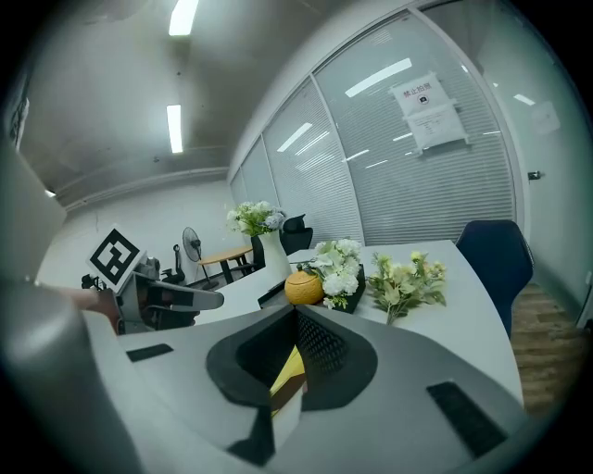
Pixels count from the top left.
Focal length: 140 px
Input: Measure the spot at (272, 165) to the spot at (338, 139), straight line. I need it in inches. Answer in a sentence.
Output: The direct distance between the spot at (272, 165) and the spot at (338, 139) works out to 42.6 in.
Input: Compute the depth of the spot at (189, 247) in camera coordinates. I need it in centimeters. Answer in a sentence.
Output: Looking through the camera, the spot at (189, 247) is about 283.4 cm away.
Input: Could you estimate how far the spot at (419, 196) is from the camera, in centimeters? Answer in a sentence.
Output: Seen from the camera, the spot at (419, 196) lies at a depth of 69.5 cm.
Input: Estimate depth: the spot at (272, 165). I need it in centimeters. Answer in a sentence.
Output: Relative to the camera, the spot at (272, 165) sits at a depth of 181.6 cm.
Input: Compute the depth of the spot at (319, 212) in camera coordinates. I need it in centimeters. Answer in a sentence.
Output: The spot at (319, 212) lies at roughly 139.7 cm from the camera.
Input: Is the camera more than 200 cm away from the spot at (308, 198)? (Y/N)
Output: N
